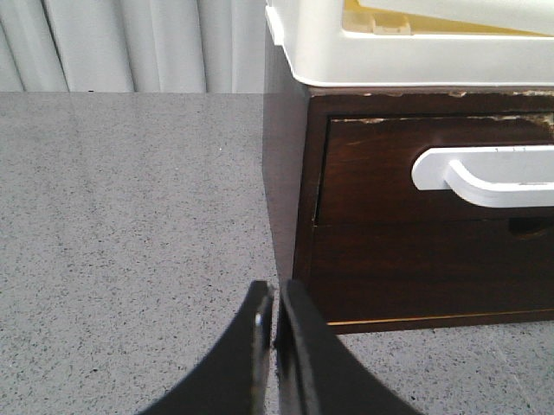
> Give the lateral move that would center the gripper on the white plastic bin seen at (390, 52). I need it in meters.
Right by 0.064 m.
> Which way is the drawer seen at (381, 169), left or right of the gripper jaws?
Right.
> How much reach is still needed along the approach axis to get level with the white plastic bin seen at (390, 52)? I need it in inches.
5.7 in.
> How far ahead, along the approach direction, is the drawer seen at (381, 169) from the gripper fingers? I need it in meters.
0.154 m.
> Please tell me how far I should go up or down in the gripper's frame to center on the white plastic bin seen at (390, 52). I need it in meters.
Up by 0.060 m.
